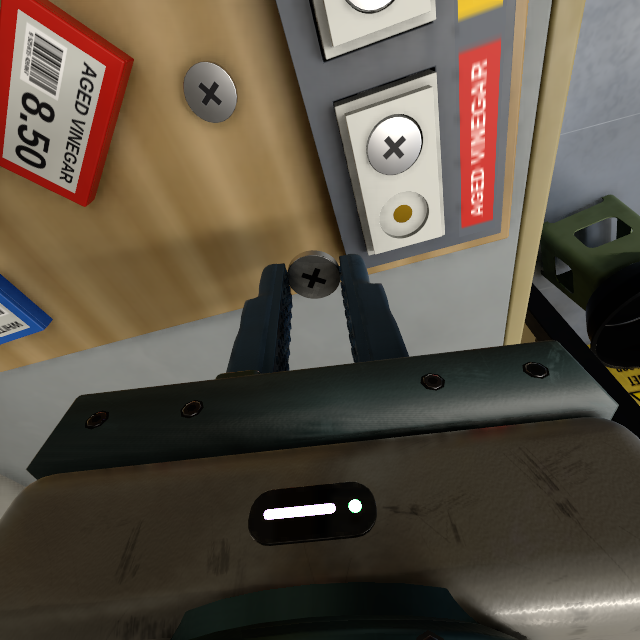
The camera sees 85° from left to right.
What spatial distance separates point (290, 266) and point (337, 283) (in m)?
0.023

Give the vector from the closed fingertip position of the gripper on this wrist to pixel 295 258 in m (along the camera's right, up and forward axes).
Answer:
(-0.008, 0.008, -0.009)

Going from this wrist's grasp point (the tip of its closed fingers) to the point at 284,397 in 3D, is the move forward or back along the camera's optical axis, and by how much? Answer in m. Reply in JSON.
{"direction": "back", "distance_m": 0.090}

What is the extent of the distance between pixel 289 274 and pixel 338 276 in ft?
0.073

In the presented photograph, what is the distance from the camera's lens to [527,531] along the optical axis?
0.046 m

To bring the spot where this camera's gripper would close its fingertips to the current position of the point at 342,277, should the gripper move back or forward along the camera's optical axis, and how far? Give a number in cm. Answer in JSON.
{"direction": "back", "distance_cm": 2.0}

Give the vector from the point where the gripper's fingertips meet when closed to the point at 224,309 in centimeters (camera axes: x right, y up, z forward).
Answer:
(-6.8, -1.2, 9.3)

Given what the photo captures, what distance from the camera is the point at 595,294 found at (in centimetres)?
99.8

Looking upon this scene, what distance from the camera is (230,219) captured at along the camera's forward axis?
0.210 metres

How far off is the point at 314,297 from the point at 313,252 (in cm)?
2.4

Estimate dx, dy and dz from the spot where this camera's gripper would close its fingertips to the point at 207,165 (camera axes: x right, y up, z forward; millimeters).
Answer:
(-59, 64, 26)

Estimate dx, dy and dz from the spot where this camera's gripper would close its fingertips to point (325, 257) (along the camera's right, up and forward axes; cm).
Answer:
(0.5, 0.8, -1.2)

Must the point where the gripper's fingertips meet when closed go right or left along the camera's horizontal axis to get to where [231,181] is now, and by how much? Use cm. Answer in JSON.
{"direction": "left", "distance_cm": 4.7}

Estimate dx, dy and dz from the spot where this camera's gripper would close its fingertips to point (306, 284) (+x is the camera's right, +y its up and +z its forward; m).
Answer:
(-0.004, -0.003, -0.002)

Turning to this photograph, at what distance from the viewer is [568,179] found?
1113 millimetres

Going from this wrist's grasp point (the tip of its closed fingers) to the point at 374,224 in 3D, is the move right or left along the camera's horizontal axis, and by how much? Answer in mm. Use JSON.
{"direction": "right", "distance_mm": 31}

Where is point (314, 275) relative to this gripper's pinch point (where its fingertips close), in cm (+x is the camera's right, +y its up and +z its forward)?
(0.0, 0.0, -0.6)

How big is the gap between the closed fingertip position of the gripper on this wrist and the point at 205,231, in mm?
92

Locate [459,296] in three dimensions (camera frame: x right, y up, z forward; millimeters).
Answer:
(110, 19, 274)

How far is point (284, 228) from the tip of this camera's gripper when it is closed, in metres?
0.067
